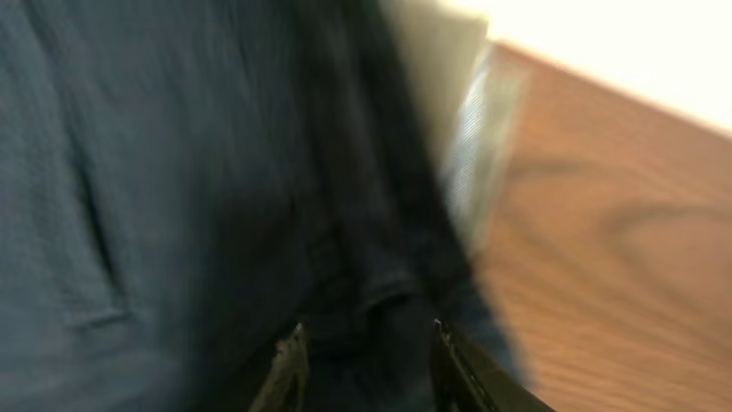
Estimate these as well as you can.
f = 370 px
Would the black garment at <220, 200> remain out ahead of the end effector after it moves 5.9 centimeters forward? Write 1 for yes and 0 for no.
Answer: 1
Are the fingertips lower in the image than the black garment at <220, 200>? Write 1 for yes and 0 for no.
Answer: 1.
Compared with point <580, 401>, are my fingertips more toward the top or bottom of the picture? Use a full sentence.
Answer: The fingertips are nearer the top of the picture than point <580, 401>.
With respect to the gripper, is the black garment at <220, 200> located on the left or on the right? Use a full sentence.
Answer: Aligning the TCP with the black garment at <220, 200> requires a shift to the left.
